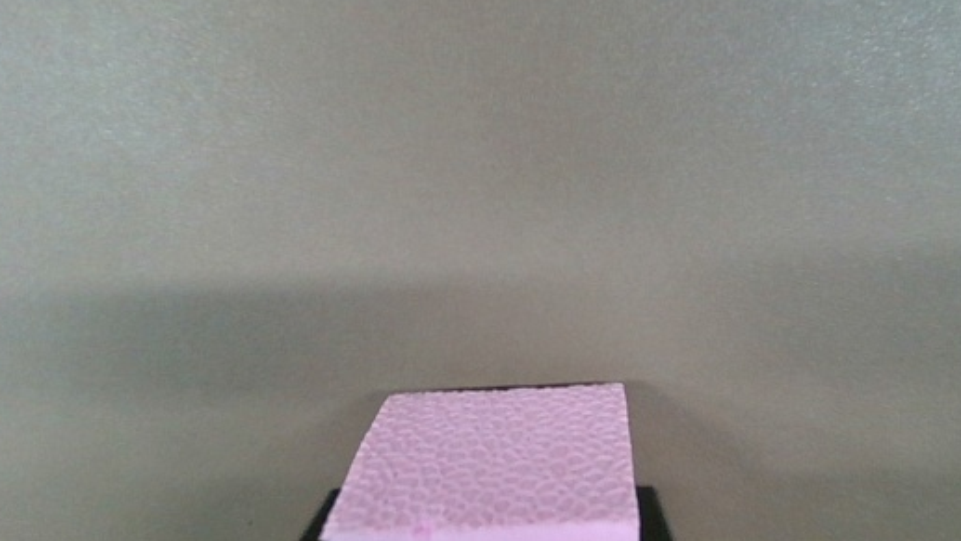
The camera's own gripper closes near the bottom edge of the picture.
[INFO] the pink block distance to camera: 12.5 centimeters
